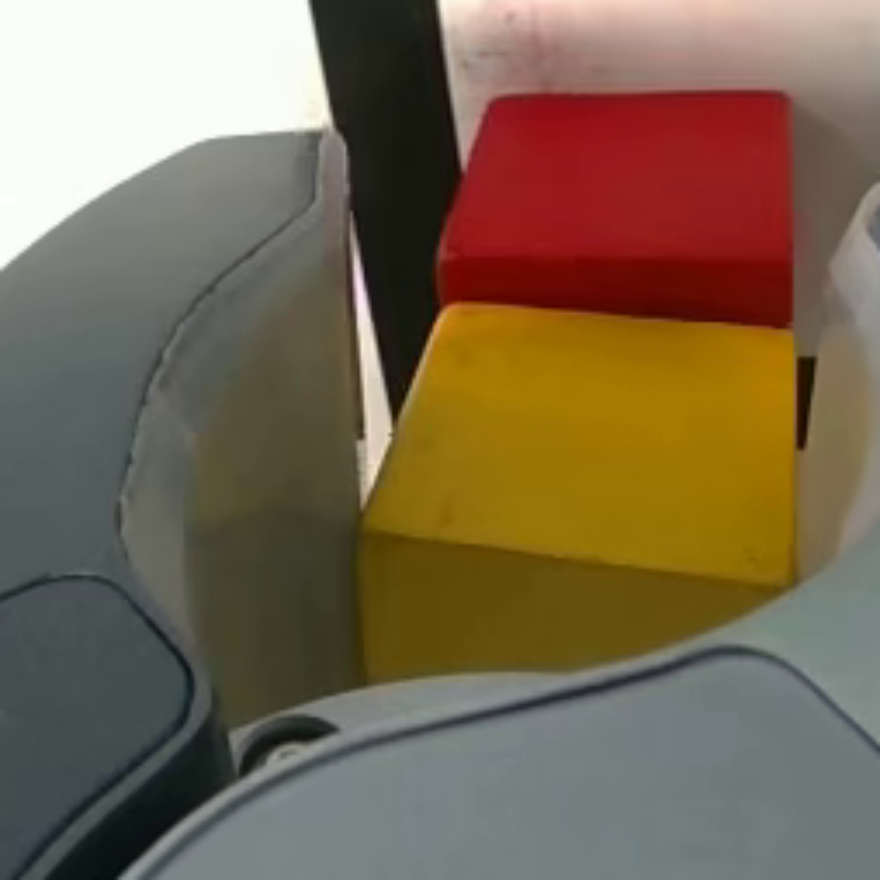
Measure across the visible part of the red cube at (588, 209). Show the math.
Physical size ~ 4.0 cm
Endpoints: (452, 209), (791, 209)
Size in the image = 791 - 452 = 339 px
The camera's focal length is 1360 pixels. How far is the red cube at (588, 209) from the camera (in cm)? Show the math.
Distance from the camera = focal length * physical size / size in the image = 1360 * 4.0 / 339 = 16.0 cm
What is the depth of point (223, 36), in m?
0.194
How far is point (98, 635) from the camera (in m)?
0.072
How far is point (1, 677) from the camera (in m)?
0.070
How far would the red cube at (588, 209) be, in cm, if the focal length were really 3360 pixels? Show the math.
Distance from the camera = focal length * physical size / size in the image = 3360 * 4.0 / 339 = 39.6 cm
